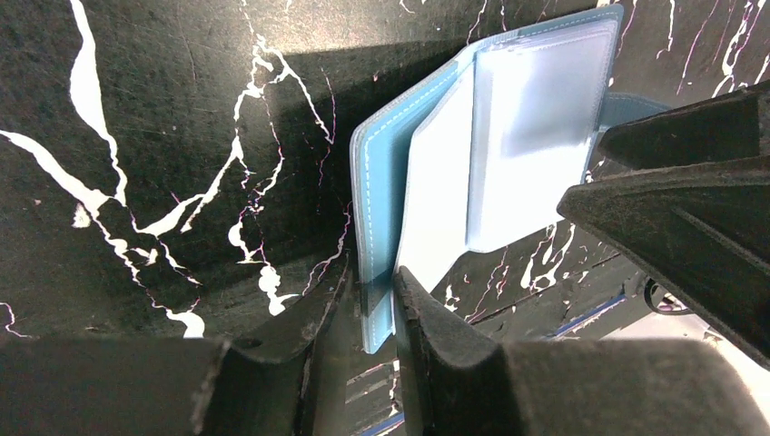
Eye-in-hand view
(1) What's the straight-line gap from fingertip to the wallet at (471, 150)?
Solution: It measures 65 mm.
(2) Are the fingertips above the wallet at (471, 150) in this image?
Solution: No.
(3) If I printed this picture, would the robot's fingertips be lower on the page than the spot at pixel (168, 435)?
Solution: No.
